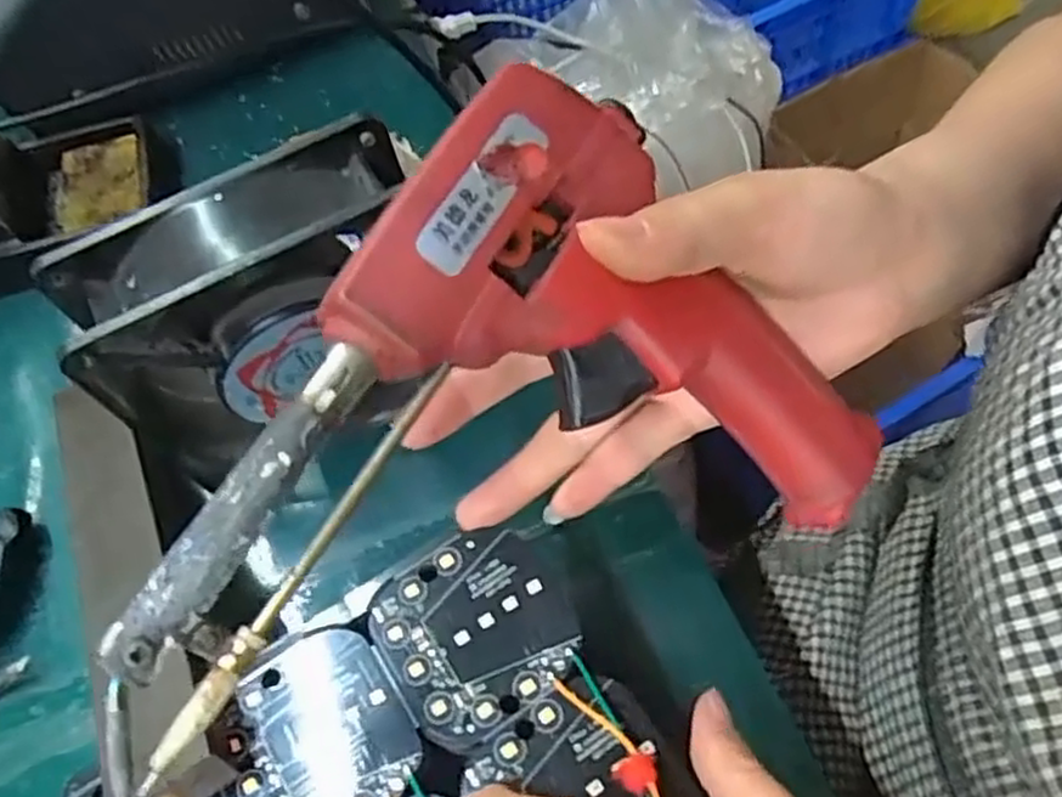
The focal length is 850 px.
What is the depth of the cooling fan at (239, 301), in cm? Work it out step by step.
Endpoints: (54, 304), (398, 143)
Actual size: about 13.4 cm
Size in pixels = sqrt((398 - 54)^2 + (304 - 143)^2) = 380 px
Depth = focal length * actual size / size in pixels = 850 * 13.4 / 380 = 30.0 cm
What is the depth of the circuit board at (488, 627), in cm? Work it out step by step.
Endpoints: (398, 688), (561, 576)
Actual size: about 5.8 cm
Size in pixels = sqrt((561 - 398)^2 + (688 - 576)^2) = 198 px
Depth = focal length * actual size / size in pixels = 850 * 5.8 / 198 = 24.9 cm
